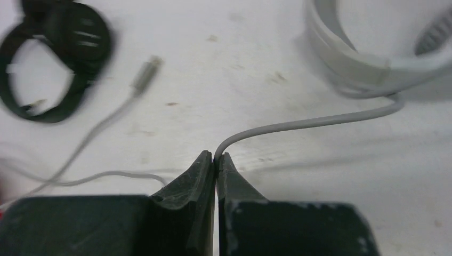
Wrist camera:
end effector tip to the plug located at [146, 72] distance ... 177 millimetres
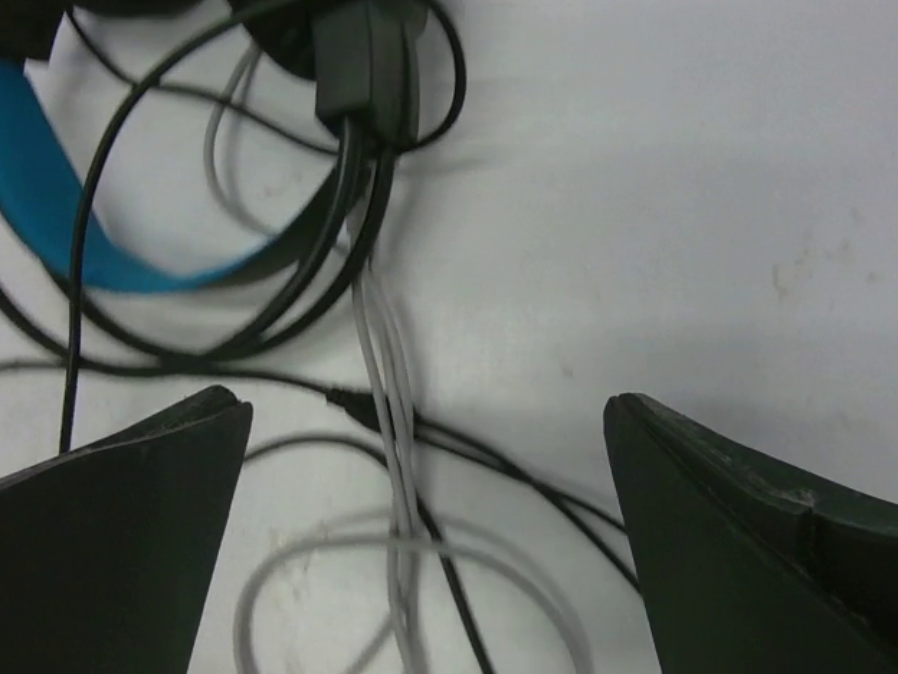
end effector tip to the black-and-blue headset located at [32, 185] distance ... 185 millimetres
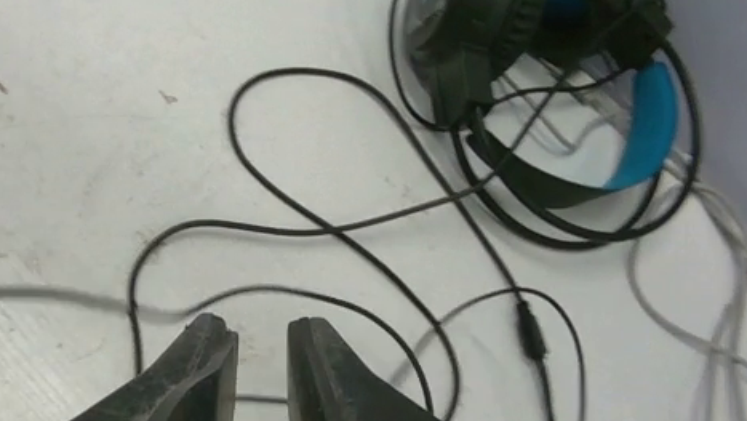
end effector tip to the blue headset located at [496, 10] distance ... 315 millimetres
